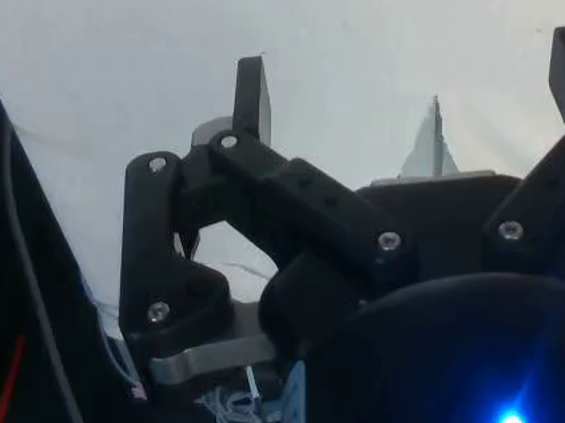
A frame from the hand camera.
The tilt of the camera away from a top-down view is 49 degrees.
